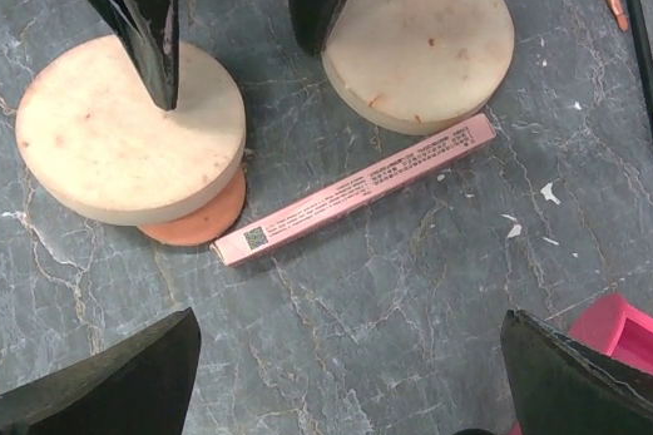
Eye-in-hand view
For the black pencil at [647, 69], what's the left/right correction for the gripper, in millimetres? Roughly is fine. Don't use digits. right by one hundred forty-three millimetres
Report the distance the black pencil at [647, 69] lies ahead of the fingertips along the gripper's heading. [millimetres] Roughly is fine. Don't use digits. one hundred fifty-five millimetres
